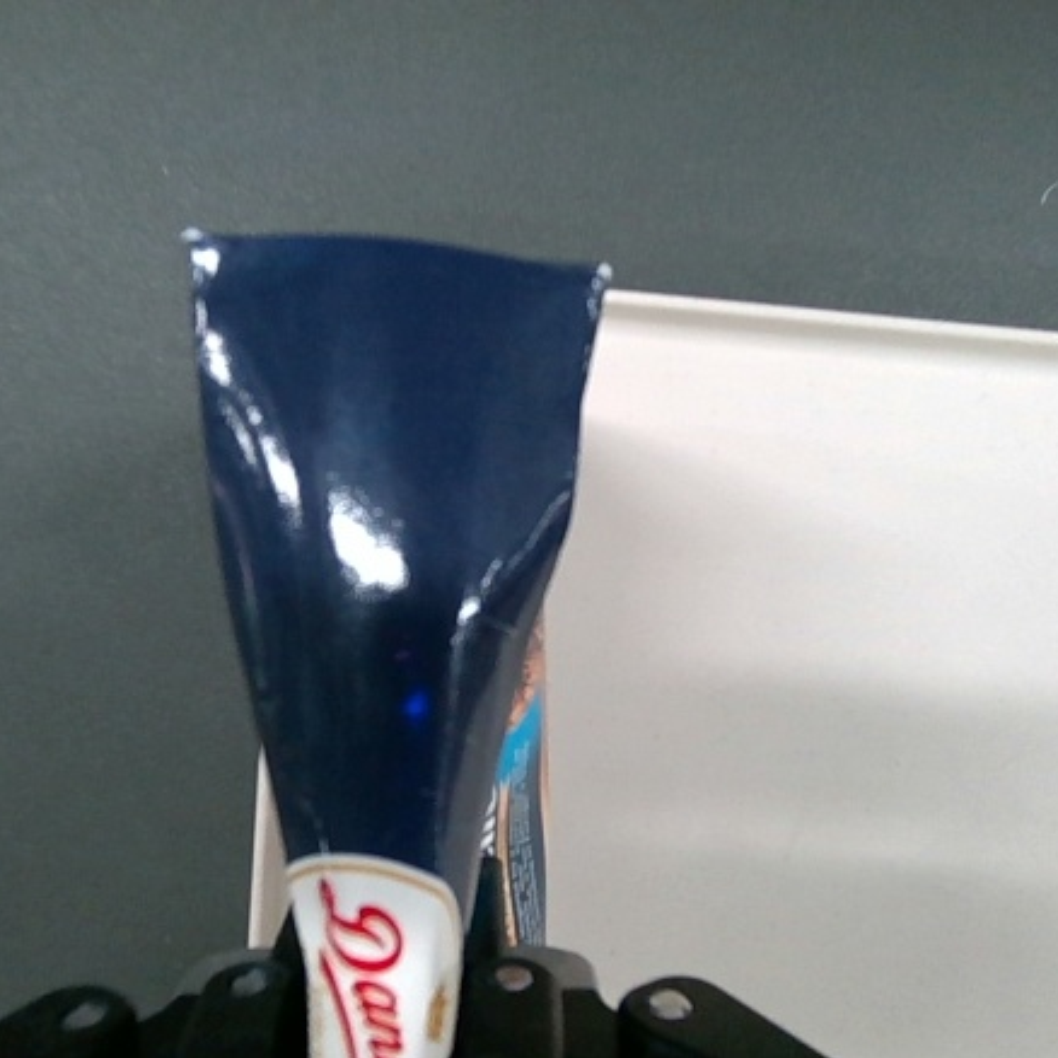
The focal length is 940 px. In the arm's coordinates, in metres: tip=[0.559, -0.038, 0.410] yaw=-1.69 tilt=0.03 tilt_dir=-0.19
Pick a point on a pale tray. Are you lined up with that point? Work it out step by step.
Pale tray: at (894, 723)
Going straight down, the gripper lands at: (393, 892)
Offset right in the picture ≈ 0.121 m
Offset up in the picture ≈ 0.007 m
Picture right, in the arm's axes = (cos(yaw), sin(yaw)) = (cos(-1.69), sin(-1.69)) = (-0.119, -0.993)
Picture up, in the arm's axes = (-sin(yaw), cos(yaw)) = (0.993, -0.119)
Move = offset right · picture right + offset up · picture up = 0.121 · (-0.119, -0.993) + 0.007 · (0.993, -0.119) = (-0.007, -0.121) m
Target = tip + move = (0.559, -0.038) + (-0.007, -0.121) = (0.552, -0.159) m
Length of the move = √((-0.007)² + (-0.121)²) = 0.121 m
Lined up (within 0.02 m)? 0.121 ≥ 0.02, so no
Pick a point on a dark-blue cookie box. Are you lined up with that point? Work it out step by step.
Dark-blue cookie box: at (387, 535)
Going straight down, the gripper lands at: (393, 892)
Offset right in the picture ≈ 0.004 m
Offset up in the picture ≈ 0.066 m
Picture right, in the arm's axes = (cos(yaw), sin(yaw)) = (cos(-1.69), sin(-1.69)) = (-0.119, -0.993)
Picture up, in the arm's axes = (-sin(yaw), cos(yaw)) = (0.993, -0.119)
Move = offset right · picture right + offset up · picture up = 0.004 · (-0.119, -0.993) + 0.066 · (0.993, -0.119) = (0.065, -0.012) m
Target = tip + move = (0.559, -0.038) + (0.065, -0.012) = (0.624, -0.050) m
Length of the move = √(0.065² + (-0.012)²) = 0.066 m
Lined up (within 0.02 m)? 0.066 ≥ 0.02, so no
